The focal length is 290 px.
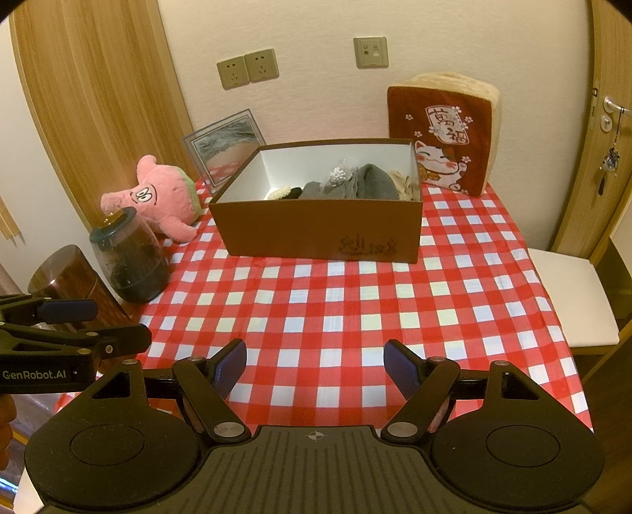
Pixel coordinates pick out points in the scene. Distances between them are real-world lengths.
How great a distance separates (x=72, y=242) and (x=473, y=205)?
805 millimetres

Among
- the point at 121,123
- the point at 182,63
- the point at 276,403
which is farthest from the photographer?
the point at 182,63

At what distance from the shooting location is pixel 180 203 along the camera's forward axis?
1.842 ft

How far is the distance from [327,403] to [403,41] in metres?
0.805

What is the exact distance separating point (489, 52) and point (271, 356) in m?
0.882

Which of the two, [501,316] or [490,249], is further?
[490,249]

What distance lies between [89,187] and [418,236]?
1.972ft

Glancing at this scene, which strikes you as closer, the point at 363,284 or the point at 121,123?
the point at 363,284

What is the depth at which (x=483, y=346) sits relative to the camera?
332 millimetres

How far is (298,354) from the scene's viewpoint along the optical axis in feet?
1.234

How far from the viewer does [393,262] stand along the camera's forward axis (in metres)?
0.465

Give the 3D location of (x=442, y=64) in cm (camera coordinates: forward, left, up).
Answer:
(58.0, -33.4, 55.0)

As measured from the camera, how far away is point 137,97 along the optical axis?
524 millimetres

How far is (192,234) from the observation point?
23.35 inches

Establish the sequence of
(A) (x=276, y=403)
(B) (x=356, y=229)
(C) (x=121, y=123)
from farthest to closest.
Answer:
(C) (x=121, y=123)
(B) (x=356, y=229)
(A) (x=276, y=403)

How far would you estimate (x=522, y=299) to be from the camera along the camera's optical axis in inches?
14.27

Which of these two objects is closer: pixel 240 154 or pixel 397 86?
pixel 397 86

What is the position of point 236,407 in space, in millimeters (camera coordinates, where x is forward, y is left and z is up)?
(330, 97, -165)

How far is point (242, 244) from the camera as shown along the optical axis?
0.509 meters

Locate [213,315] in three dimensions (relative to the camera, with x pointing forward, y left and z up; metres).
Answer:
(0.448, 0.161, -0.066)

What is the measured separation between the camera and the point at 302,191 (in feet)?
1.952

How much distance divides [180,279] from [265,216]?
0.215m

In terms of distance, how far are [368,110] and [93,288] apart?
75.6cm
